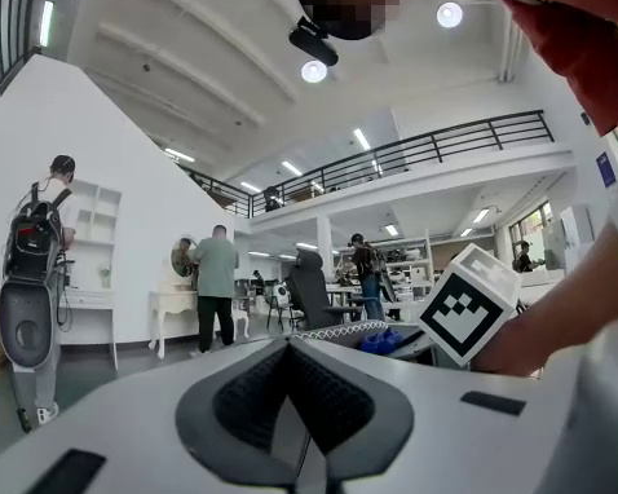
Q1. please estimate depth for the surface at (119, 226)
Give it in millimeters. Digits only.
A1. 1619

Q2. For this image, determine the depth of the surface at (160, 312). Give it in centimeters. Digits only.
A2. 171.3

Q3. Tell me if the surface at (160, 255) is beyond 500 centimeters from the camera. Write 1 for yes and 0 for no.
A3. 0

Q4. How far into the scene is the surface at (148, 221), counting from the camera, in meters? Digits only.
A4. 1.963

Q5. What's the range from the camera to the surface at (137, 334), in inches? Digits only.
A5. 66.0

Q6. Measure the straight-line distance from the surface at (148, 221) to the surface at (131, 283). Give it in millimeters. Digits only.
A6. 803

